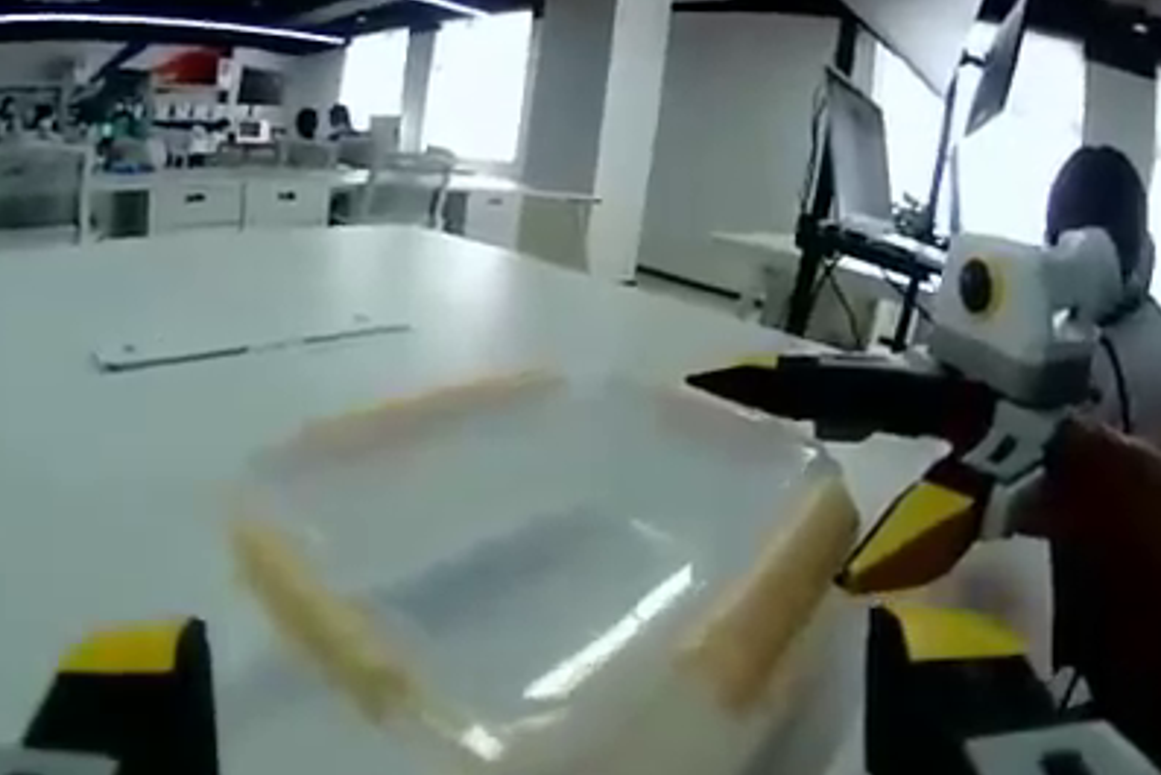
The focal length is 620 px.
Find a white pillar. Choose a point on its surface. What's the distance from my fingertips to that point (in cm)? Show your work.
Where the fingertips would meet: pixel (520, 579), depth ≈ 12.4 cm
White pillar: pixel (589, 135), depth ≈ 456.9 cm
Forward = object depth - fingertip depth = 456.9 - 12.4 = 444.5 cm
Right of the fingertips ≈ 44.0 cm
Down from the fingertips ≈ -163.4 cm
Straight-line distance = √(forward² + right² + down²) = √(444.5² + 44.0² + (-163.4)²) = 475.6 cm
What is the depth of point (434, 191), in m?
2.899
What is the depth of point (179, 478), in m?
0.287
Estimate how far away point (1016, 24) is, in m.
1.116
